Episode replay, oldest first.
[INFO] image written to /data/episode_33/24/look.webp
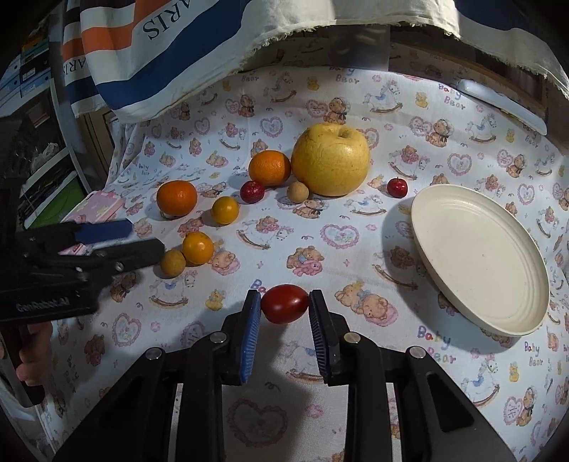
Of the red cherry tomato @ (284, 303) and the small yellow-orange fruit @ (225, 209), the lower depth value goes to the red cherry tomato.
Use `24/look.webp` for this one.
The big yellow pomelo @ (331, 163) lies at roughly 20.1 centimeters from the camera.
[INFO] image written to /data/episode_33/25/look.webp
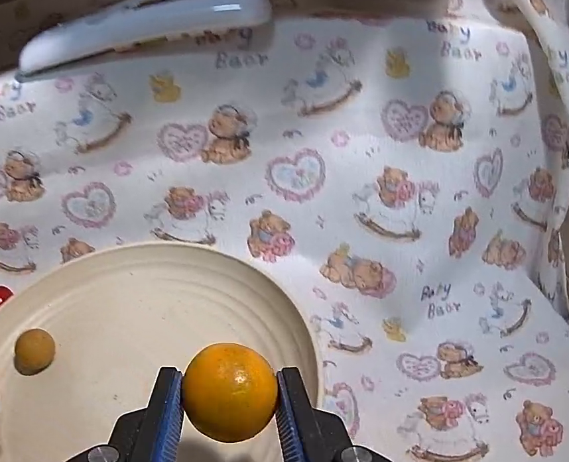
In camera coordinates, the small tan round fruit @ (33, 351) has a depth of 18.2 centimeters.
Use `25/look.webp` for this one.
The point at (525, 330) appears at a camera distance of 23.6 centimeters.
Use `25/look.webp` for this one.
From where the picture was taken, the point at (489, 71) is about 21.9 centimeters away.
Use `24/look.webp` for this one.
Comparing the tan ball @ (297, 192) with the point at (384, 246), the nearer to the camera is the point at (384, 246).
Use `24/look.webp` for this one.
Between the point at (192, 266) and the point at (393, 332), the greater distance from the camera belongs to the point at (192, 266).
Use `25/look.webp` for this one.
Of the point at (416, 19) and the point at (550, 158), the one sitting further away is the point at (550, 158).
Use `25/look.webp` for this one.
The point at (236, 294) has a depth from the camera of 22.1 centimeters.
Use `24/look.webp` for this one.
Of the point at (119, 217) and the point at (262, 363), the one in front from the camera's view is the point at (262, 363).
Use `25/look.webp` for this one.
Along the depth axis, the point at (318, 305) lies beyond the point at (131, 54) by 4.5 centimeters.
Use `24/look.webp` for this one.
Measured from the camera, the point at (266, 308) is 11.9 centimeters away.
